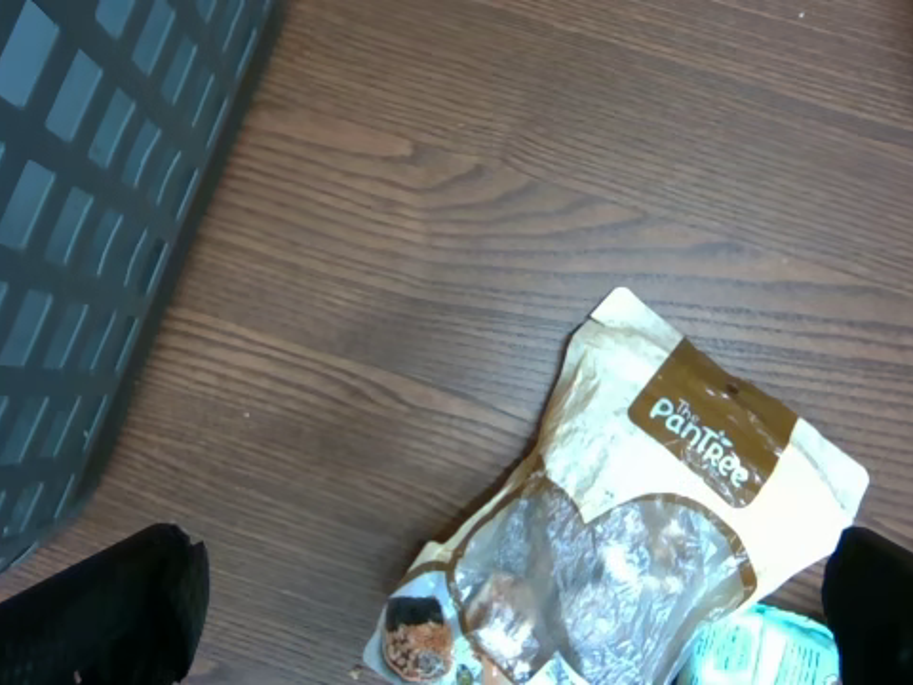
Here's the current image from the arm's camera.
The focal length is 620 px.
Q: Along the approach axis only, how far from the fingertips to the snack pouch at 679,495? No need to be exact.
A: Close to 16 cm.
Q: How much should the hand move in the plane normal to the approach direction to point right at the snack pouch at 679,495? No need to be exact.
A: Shift 9 cm right and 12 cm down.
